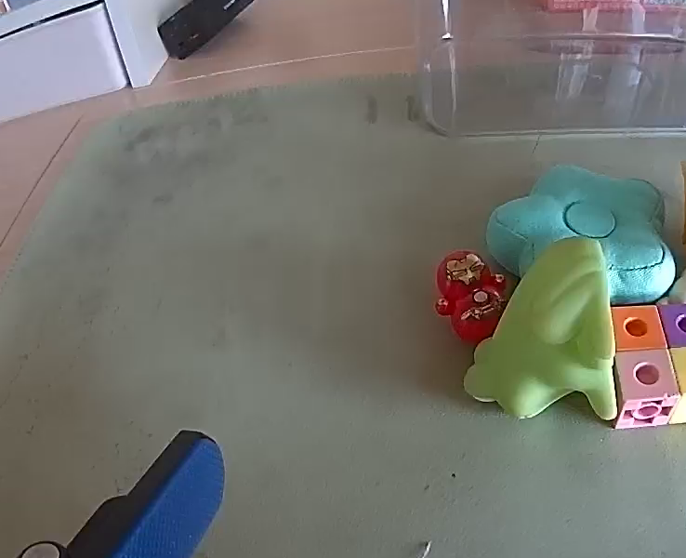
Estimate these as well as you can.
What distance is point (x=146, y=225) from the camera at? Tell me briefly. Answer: 304 mm or so.
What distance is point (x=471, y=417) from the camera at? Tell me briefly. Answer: 193 mm or so.
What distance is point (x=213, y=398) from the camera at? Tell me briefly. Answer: 219 mm or so.
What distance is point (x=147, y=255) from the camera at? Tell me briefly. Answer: 286 mm or so.
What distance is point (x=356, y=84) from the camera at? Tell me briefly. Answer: 371 mm or so.
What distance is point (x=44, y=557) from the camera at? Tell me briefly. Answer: 73 mm or so.
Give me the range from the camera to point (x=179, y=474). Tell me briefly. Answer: The depth is 97 mm.
